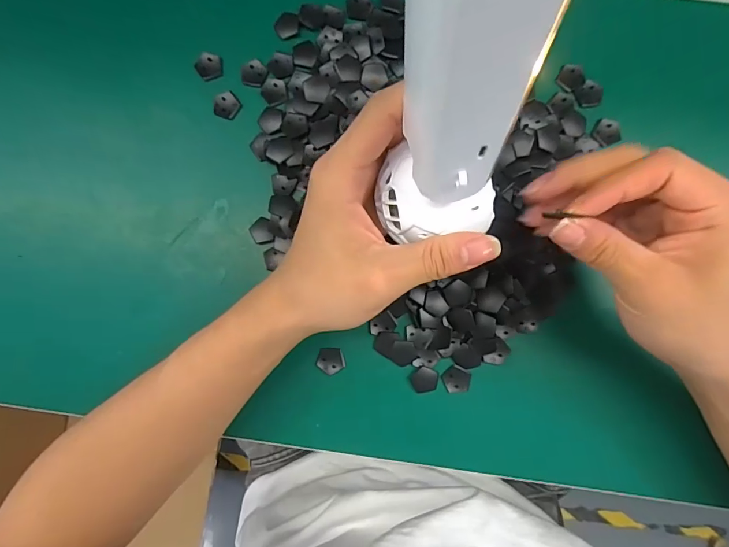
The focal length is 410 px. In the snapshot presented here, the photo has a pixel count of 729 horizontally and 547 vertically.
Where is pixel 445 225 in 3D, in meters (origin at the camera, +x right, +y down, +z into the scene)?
(0.039, -0.023, 0.200)

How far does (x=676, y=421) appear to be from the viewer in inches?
10.37

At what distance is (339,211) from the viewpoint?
19.2 centimetres

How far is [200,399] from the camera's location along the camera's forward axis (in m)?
0.237

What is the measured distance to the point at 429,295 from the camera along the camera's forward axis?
0.928ft

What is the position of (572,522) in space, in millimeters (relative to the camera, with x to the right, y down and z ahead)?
(503, 602, 1004)

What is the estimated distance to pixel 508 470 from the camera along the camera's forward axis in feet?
0.943

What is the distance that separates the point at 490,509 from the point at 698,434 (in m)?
0.146

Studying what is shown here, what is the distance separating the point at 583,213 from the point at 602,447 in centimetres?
17.9

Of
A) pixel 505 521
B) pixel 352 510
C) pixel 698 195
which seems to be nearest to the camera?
pixel 698 195

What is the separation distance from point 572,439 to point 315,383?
18.1cm

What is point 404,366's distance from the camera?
0.291m

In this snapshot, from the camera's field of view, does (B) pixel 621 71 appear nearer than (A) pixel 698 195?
No

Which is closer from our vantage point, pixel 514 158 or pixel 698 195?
pixel 698 195

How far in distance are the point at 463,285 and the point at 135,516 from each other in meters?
0.250

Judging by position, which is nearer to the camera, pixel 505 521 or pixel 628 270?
pixel 628 270

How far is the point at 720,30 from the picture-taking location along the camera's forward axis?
289mm

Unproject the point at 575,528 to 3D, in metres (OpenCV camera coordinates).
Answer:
(0.511, 0.618, 1.007)

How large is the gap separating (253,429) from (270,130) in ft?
0.674

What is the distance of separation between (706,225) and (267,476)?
0.459 meters

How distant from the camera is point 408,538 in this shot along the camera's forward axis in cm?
27.8

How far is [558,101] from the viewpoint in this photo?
0.954ft

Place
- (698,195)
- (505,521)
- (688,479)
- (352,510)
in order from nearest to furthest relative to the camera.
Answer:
(698,195) → (688,479) → (505,521) → (352,510)
